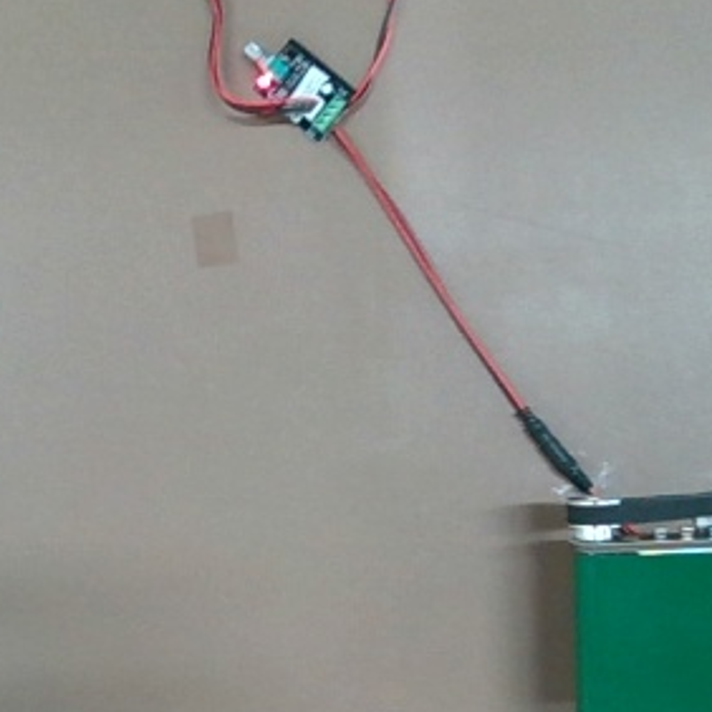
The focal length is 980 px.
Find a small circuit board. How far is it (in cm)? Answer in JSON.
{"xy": [294, 77], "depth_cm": 54.5}
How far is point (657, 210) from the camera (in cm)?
55.2
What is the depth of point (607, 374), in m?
0.560
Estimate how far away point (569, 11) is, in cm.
54.6
